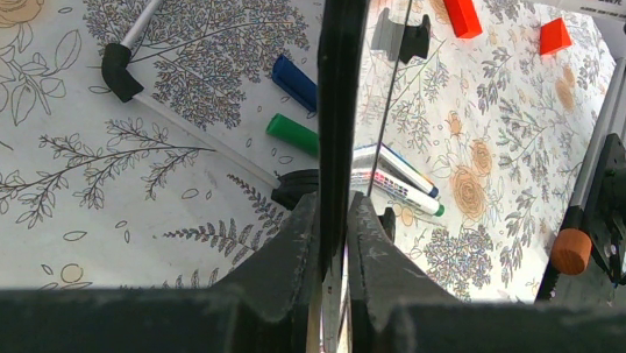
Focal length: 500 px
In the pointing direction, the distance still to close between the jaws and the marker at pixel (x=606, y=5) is ninety-four millimetres.
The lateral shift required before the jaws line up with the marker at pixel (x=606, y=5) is one hundred twelve millimetres to the right.
